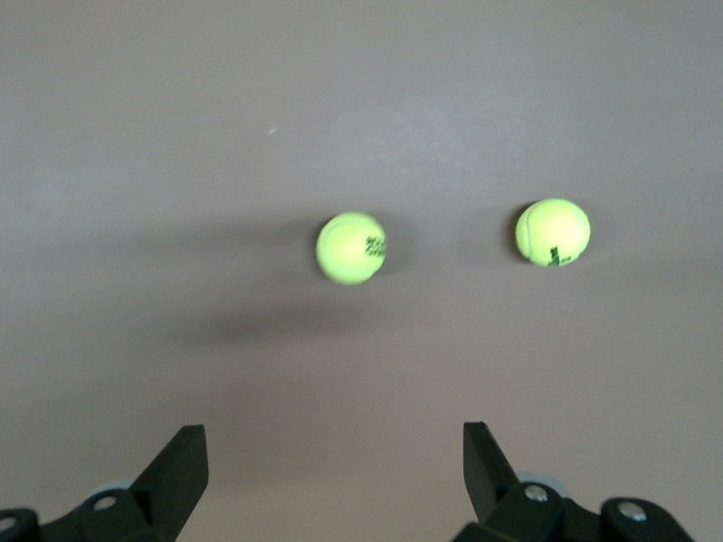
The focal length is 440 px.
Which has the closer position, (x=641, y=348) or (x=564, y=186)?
(x=564, y=186)

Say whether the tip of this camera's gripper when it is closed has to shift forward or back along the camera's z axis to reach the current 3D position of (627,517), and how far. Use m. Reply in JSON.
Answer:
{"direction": "back", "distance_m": 0.070}

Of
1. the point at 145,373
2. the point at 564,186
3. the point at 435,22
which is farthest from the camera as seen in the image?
the point at 145,373

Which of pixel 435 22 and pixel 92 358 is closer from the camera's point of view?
pixel 435 22

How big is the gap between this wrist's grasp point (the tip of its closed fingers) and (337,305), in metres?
0.318

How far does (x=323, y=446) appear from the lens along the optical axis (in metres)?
0.511

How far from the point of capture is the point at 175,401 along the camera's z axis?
0.498m

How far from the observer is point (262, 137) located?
1.464 ft

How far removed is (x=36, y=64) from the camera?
42.9 cm

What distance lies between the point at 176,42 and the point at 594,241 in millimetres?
478

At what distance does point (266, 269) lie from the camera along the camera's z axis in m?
0.472

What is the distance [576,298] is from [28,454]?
0.655m

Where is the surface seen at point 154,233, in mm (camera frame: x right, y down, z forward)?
(-223, -42, 462)

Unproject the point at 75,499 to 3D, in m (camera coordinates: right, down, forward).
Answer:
(-0.347, 0.272, 0.519)

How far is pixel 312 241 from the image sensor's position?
1.532ft

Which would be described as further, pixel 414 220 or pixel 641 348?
pixel 641 348

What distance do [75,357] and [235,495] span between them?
0.802 feet

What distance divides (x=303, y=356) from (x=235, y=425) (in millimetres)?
117

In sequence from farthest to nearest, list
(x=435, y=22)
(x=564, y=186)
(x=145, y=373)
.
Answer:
(x=145, y=373) > (x=564, y=186) > (x=435, y=22)

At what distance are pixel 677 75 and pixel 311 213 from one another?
0.400 metres

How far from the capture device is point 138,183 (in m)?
0.452

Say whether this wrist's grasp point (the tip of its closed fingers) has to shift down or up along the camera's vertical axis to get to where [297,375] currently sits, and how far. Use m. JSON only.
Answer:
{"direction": "down", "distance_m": 0.056}

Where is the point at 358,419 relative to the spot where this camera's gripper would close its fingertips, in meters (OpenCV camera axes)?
(0.004, 0.110, 0.342)

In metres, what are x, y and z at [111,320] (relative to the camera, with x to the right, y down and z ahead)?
(-0.279, 0.052, 0.479)

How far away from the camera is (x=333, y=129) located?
1.463ft

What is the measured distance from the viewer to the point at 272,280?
1.555 feet

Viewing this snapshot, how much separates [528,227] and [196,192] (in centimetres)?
34.0
